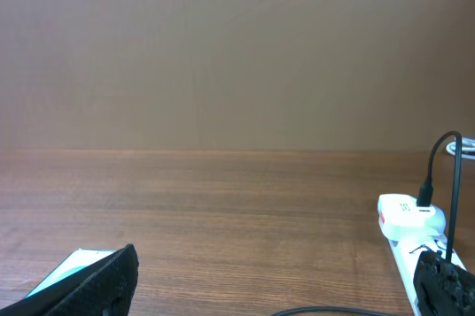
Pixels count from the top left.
the phone separation from fingertips (cm): 36.3
